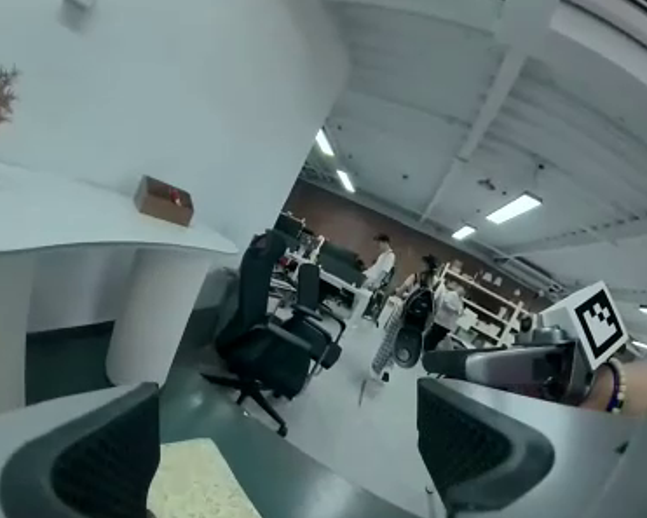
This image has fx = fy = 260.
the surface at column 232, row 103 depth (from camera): 1.23 m.
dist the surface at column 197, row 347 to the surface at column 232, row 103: 1.68 m.
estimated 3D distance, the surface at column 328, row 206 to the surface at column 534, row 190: 3.49 m.
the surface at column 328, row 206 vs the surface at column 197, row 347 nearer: The surface at column 197, row 347.
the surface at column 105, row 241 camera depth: 0.42 m.
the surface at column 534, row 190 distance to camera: 2.71 m.
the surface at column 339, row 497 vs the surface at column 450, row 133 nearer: The surface at column 339, row 497.
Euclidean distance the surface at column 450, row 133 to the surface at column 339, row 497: 3.24 m.
